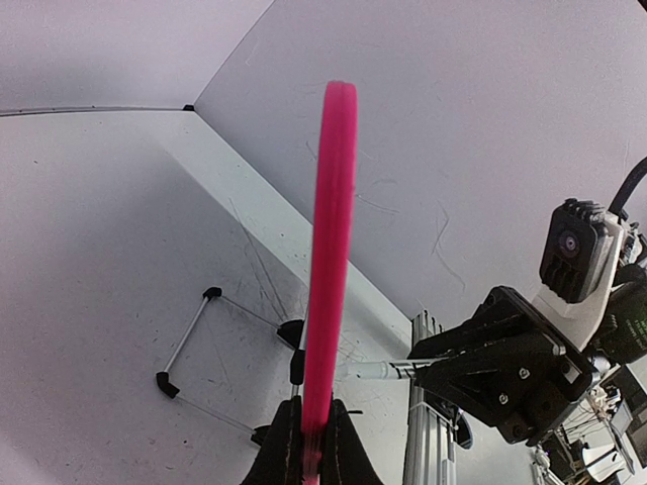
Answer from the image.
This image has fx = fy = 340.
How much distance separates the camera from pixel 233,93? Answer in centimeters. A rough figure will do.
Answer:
76 cm
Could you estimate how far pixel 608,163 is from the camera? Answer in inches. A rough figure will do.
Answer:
21 in
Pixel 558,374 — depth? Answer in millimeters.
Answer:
165 mm
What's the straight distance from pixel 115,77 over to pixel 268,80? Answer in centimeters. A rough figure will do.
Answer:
34 cm
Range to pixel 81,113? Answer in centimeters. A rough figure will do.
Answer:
43 cm
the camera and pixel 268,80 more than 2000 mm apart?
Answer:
no
